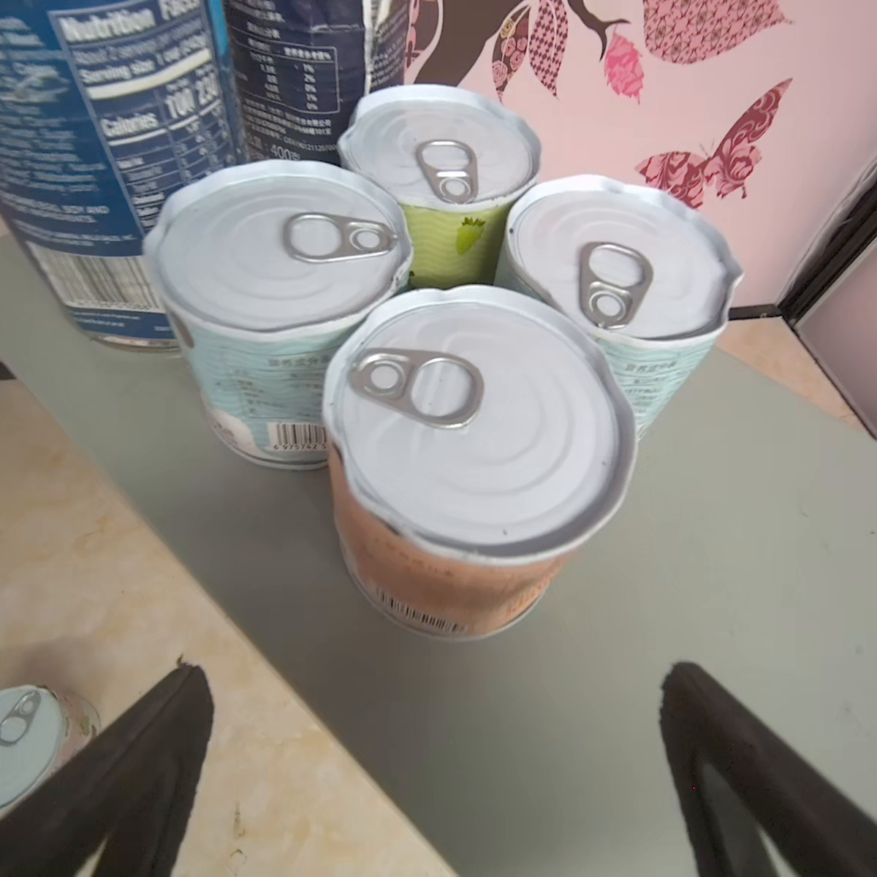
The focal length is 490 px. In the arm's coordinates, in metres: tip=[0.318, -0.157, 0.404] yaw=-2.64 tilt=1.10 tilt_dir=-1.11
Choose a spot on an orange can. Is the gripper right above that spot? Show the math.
Orange can: pixel (450, 561)
Going straight down, the gripper lands at: (413, 730)
Offset right in the image ~ 0.005 m
Offset up in the image ~ 0.021 m
Image right, in the arm's axes = (cos(yaw), sin(yaw)) = (cos(-2.64), sin(-2.64)) = (-0.877, -0.481)
Image up, in the arm's axes = (-sin(yaw), cos(yaw)) = (0.481, -0.877)
Move = offset right * image right + offset up * image up = 0.005 * (-0.877, -0.481) + 0.021 * (0.481, -0.877) = (0.006, -0.021) m
Goal = tip + move = (0.318, -0.157) + (0.006, -0.021) = (0.324, -0.178) m
Distance to move = sqrt(0.006**2 + (-0.021)**2) = 0.022 m
Lined up (within 0.02 m)? 0.022 >= 0.02, so no
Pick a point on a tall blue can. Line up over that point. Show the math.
Tall blue can: pixel (77, 152)
Going straight down, the gripper lands at: (413, 730)
Offset right in the image ~ -0.094 m
Offset up in the image ~ 0.114 m
Image right, in the arm's axes = (cos(yaw), sin(yaw)) = (cos(-2.64), sin(-2.64)) = (-0.877, -0.481)
Image up, in the arm's axes = (-sin(yaw), cos(yaw)) = (0.481, -0.877)
Move = offset right * image right + offset up * image up = -0.094 * (-0.877, -0.481) + 0.114 * (0.481, -0.877) = (0.137, -0.055) m
Goal = tip + move = (0.318, -0.157) + (0.137, -0.055) = (0.455, -0.212) m
Distance to move = sqrt(0.137**2 + (-0.055)**2) = 0.148 m
Lined up before moving (within 0.02 m)? 0.148 >= 0.02, so no
